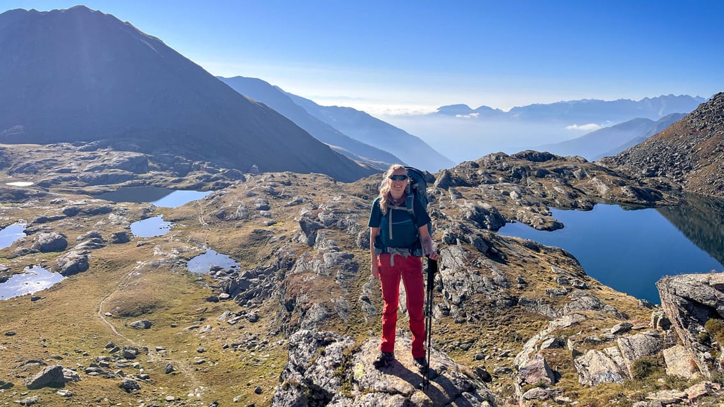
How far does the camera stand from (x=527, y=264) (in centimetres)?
5147

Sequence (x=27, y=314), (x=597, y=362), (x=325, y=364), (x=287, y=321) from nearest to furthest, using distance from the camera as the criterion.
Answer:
(x=325, y=364) < (x=597, y=362) < (x=287, y=321) < (x=27, y=314)

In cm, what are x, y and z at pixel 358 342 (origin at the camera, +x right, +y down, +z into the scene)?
(-17, 657, 1608)

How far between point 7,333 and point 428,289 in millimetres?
80002

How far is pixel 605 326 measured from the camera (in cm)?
2455

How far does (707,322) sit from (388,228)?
1497cm

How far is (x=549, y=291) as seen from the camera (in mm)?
39750

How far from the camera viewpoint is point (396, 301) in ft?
40.1

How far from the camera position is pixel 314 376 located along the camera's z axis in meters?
15.3

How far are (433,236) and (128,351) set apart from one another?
172 feet

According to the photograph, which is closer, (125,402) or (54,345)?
(125,402)

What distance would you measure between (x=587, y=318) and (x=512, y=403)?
13.1 meters

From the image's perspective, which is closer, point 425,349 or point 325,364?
point 425,349

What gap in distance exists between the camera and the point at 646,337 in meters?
18.5

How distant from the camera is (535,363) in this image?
20.7 m

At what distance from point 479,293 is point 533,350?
17.7 meters

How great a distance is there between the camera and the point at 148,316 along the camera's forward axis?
67.5 metres

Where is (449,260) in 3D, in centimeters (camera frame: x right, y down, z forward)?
(1292, 843, 5050)

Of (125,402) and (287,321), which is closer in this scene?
(125,402)

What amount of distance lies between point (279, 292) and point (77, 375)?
1213 inches

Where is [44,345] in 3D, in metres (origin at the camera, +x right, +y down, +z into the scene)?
(-48.38, 21.63, 51.97)

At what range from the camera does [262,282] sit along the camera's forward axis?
75250mm

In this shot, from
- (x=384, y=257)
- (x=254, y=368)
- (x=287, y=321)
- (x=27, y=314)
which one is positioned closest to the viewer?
(x=384, y=257)
